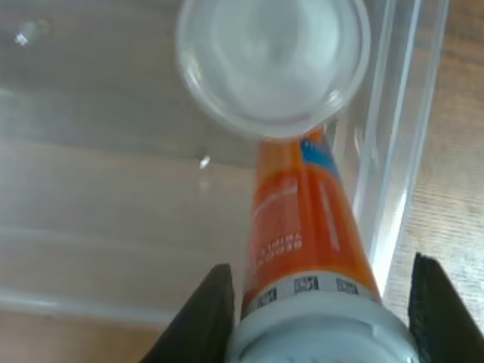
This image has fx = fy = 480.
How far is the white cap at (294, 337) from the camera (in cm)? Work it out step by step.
Physical size ~ 2.8 cm
Edges: (233, 337), (409, 337)
Size in pixels = 409 - 233 = 176 px
Depth = focal length * physical size / size in pixels = 480 * 2.8 / 176 = 7.6 cm
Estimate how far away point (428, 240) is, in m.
0.24
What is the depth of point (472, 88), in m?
0.22
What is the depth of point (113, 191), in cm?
24.2
